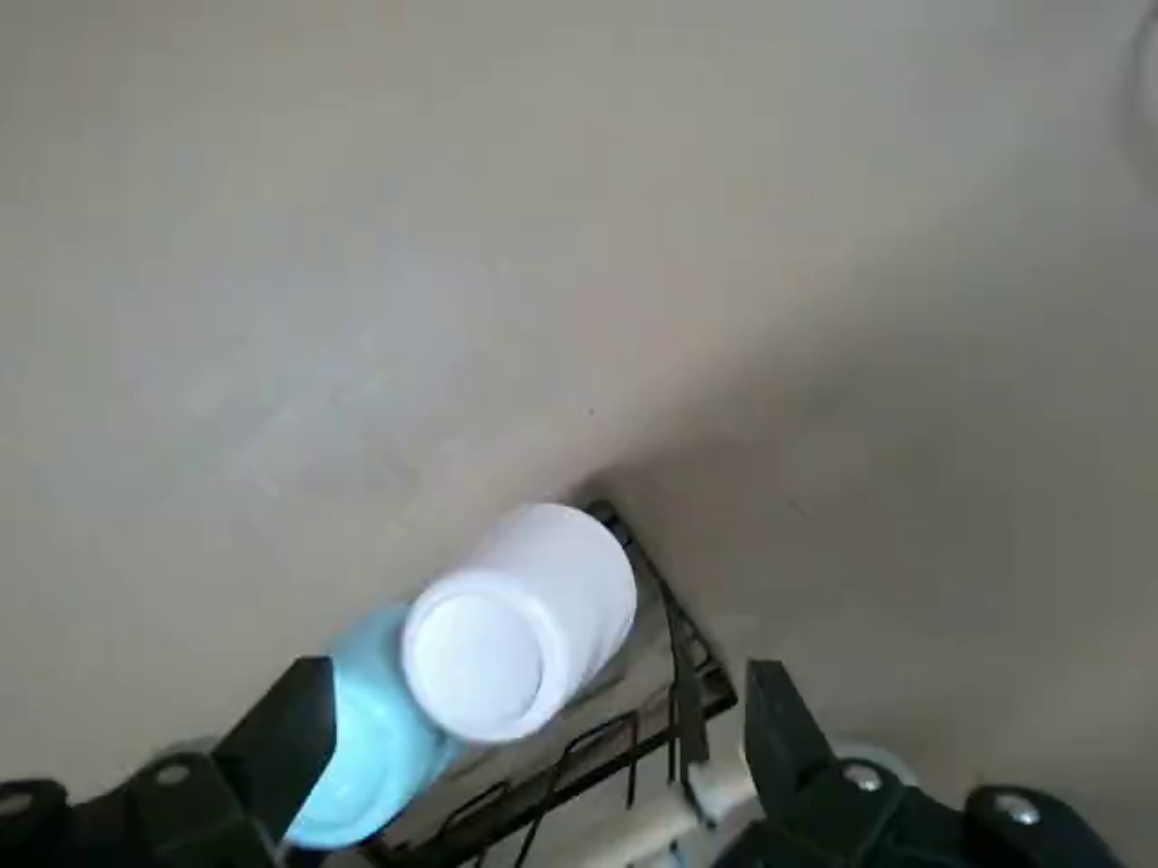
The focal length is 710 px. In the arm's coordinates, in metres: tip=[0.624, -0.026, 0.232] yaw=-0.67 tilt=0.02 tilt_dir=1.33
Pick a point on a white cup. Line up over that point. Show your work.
White cup: pixel (509, 633)
Going straight down, the gripper lands at: (565, 560)
Error right in the picture ≈ -0.016 m
Error up in the picture ≈ -0.015 m
Picture right, in the arm's axes = (cos(yaw), sin(yaw)) = (cos(-0.67), sin(-0.67)) = (0.784, -0.621)
Picture up, in the arm's axes = (-sin(yaw), cos(yaw)) = (0.621, 0.784)
Move = error right × picture right + error up × picture up = -0.016 × (0.784, -0.621) + (-0.015) × (0.621, 0.784) = (-0.022, -0.002) m
New position = tip + move = (0.624, -0.026) + (-0.022, -0.002) = (0.602, -0.028) m
Distance to move = √((-0.022)² + (-0.002)²) = 0.022 m
Lined up already (within 0.02 m)? 0.022 ≥ 0.02, so no
